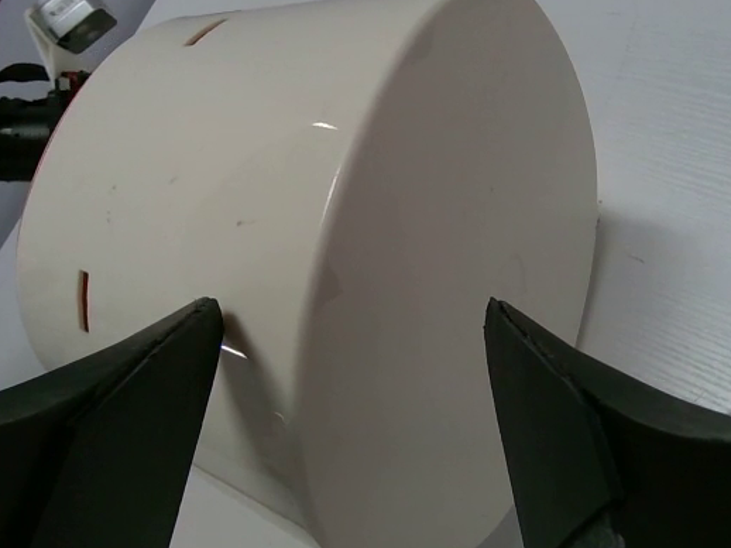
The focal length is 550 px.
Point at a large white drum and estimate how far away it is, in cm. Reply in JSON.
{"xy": [350, 170], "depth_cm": 14.2}
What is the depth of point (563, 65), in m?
0.233
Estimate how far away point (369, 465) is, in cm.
17.2
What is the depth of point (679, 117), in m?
0.348
